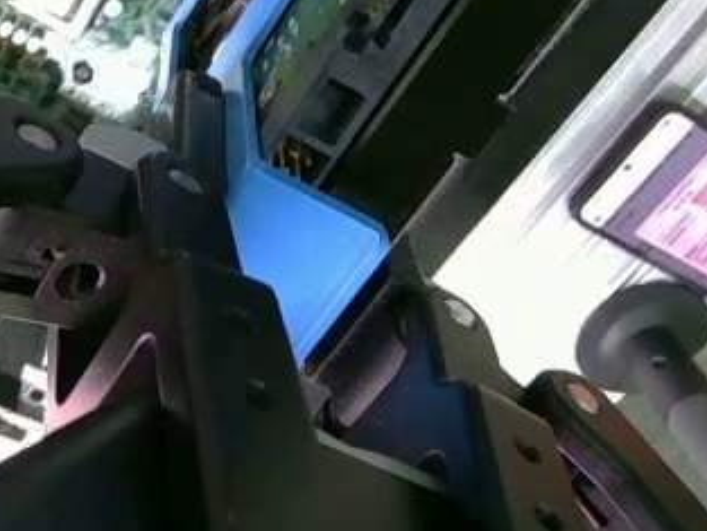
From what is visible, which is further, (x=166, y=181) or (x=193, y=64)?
(x=193, y=64)

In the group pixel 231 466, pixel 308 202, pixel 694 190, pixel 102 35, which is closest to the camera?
pixel 231 466

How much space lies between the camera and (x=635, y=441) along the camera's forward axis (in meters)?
0.12

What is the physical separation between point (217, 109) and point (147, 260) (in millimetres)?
55

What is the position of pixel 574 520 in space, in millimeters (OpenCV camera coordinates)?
(22, 25, 94)

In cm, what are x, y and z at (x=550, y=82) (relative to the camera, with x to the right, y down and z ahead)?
(5.9, -5.6, 28.3)

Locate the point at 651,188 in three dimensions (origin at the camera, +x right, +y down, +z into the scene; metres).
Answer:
(0.156, -0.042, 0.503)

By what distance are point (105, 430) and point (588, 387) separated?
0.249ft

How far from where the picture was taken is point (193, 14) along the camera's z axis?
221mm

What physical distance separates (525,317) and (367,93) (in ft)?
1.43

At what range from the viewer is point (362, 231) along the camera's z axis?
0.434 feet

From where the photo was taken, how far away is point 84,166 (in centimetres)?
11.2

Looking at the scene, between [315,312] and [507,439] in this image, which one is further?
[315,312]

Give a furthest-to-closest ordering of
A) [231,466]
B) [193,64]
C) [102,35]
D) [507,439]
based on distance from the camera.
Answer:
[102,35], [193,64], [507,439], [231,466]

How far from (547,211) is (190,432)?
46.0 centimetres

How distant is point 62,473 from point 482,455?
45mm

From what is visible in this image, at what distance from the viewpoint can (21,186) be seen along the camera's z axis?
0.320 ft

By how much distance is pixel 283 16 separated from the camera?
15.7cm

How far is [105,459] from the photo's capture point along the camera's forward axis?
2.96 inches

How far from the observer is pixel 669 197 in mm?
508

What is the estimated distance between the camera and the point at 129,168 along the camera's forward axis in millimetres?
118

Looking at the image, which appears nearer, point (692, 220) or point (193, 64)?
point (193, 64)

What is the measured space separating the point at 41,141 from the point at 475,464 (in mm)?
63
